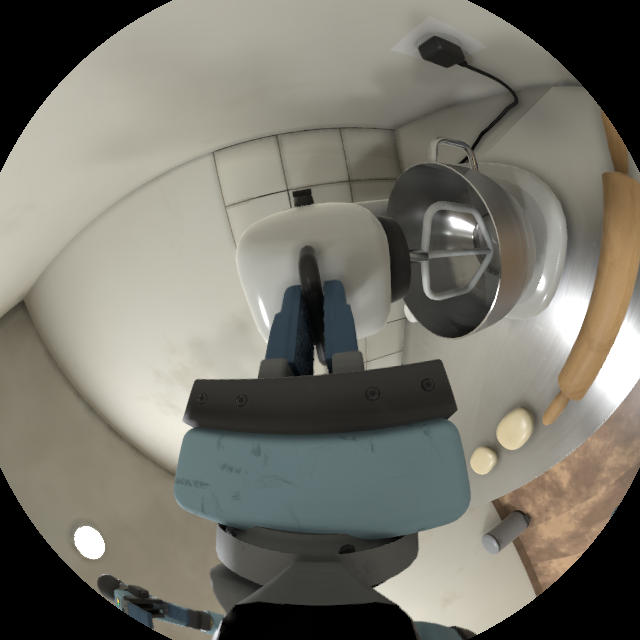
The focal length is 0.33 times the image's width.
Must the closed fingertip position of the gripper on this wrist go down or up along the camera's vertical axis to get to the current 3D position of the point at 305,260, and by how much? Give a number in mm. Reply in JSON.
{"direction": "up", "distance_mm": 22}

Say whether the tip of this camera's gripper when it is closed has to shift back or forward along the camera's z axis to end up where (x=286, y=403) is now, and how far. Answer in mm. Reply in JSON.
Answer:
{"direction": "back", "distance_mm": 69}

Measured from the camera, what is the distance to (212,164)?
354 mm

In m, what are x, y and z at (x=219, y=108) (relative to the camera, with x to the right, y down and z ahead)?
(-0.145, -0.305, 0.171)

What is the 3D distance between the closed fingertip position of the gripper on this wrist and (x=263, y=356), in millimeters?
563

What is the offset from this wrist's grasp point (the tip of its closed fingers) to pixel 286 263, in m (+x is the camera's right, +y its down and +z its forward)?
(-0.021, -0.028, 0.000)

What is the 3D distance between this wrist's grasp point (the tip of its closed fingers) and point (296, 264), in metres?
0.031

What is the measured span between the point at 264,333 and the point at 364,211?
0.405 feet

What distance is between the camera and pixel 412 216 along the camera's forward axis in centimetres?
27.4

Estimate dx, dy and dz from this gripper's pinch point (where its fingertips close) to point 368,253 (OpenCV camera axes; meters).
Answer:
(0.033, -0.036, 0.001)

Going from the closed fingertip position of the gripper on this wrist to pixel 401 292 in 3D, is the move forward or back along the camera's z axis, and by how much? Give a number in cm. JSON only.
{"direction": "forward", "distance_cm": 4.7}

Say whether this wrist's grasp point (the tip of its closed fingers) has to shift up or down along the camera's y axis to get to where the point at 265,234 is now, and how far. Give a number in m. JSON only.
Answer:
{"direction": "up", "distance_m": 0.050}

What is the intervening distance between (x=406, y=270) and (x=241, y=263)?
130 mm

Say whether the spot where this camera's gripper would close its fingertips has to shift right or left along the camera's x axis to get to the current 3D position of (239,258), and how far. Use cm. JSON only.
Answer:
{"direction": "left", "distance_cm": 5.7}

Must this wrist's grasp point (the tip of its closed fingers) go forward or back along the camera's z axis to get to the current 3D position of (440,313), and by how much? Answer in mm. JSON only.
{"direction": "forward", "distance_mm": 139}

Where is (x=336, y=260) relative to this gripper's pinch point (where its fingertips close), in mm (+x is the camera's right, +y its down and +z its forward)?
(11, -30, 1)

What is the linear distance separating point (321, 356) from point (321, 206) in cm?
12.4

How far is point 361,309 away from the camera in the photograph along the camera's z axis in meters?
0.153

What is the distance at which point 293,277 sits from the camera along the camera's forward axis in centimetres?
13.6

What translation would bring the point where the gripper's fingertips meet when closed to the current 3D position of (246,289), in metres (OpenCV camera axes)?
(-0.053, -0.014, 0.018)
